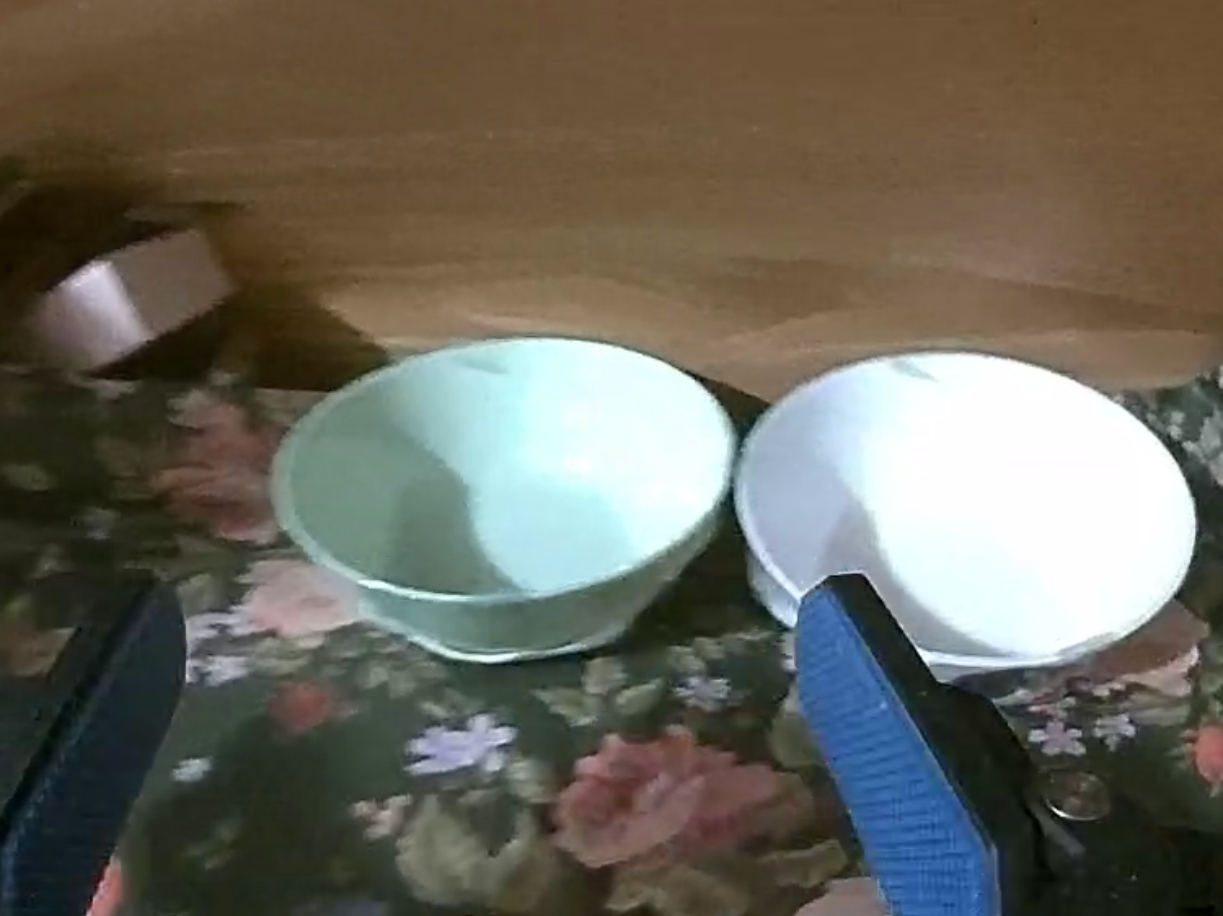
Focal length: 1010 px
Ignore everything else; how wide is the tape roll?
It measures about 0.038 meters.
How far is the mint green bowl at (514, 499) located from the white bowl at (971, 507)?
About 0.168 meters apart.
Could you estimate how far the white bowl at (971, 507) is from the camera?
0.317 meters.
